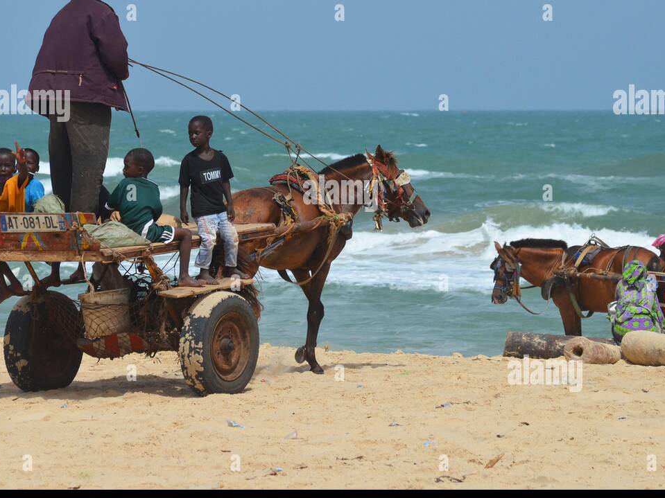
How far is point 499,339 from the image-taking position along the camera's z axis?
94.7 ft

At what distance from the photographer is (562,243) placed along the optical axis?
24.8 m

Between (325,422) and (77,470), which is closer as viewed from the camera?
(77,470)

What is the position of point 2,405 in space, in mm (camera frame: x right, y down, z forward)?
(-2624, 1246, 16088)

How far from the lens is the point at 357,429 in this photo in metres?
14.8

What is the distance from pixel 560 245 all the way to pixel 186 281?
9897mm

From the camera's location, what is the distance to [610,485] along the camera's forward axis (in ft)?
39.8

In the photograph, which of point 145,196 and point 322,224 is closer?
point 145,196

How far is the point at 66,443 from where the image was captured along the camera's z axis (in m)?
13.7

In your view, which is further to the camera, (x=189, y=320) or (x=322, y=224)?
(x=322, y=224)

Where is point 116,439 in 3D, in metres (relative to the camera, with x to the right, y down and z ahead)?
(-1.49, 1.31, 13.94)

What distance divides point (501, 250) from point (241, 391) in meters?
8.32

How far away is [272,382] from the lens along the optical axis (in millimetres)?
18721

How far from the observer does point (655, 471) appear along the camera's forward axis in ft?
41.8

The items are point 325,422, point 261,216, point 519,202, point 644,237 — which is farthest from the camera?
point 519,202

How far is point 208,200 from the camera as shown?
1627 cm

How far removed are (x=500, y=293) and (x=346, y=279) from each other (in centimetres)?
1553

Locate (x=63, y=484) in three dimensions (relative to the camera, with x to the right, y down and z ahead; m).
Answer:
(-1.59, 1.39, 11.97)

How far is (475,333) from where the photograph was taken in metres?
29.9

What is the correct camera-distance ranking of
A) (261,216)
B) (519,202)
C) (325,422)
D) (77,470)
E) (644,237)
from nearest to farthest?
1. (77,470)
2. (325,422)
3. (261,216)
4. (644,237)
5. (519,202)

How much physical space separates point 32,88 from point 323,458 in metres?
3.74

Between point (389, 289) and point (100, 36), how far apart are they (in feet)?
76.0

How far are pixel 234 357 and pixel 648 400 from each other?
350cm
